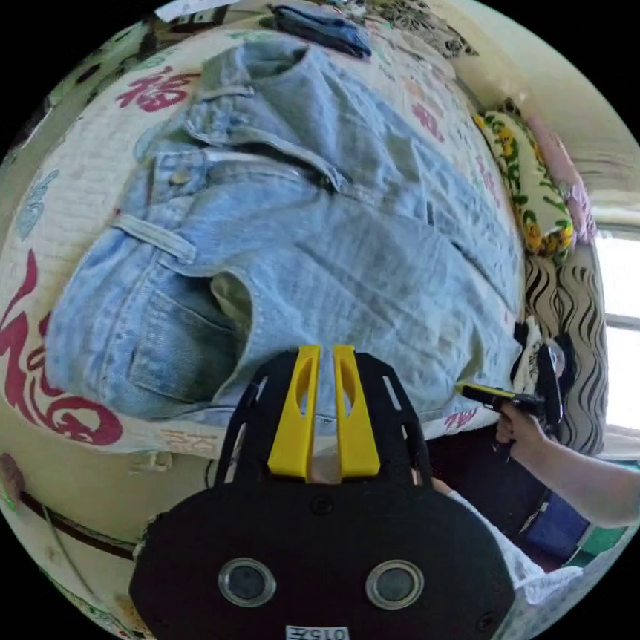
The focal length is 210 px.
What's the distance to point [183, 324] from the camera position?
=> 0.148 metres from the camera.
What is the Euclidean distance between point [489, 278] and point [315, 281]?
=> Roughly 0.484 metres in a straight line.
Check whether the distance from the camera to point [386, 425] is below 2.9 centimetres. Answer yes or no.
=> no
